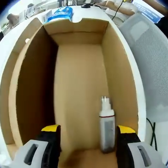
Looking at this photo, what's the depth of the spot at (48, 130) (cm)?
7.5 centimeters
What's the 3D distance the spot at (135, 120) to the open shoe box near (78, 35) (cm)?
22.0 centimeters
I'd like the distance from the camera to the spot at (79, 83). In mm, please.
165 millimeters
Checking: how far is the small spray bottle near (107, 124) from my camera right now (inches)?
4.5 inches
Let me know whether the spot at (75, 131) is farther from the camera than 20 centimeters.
no
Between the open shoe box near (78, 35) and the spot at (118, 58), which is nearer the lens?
the spot at (118, 58)
